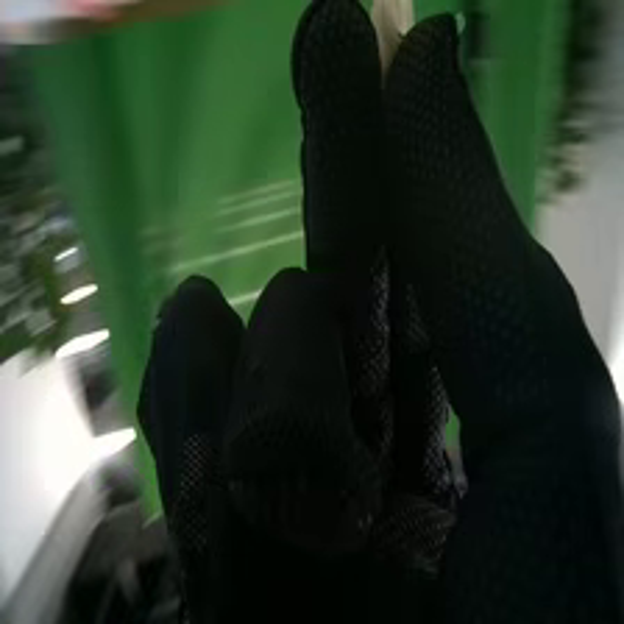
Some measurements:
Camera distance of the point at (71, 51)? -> about 112.7 centimetres
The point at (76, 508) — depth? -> about 342.4 centimetres
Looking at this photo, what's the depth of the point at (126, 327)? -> about 134.4 centimetres
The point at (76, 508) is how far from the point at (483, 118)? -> about 428.1 centimetres
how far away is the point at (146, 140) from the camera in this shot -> about 124.1 centimetres
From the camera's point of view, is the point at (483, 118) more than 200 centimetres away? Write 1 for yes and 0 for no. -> 0
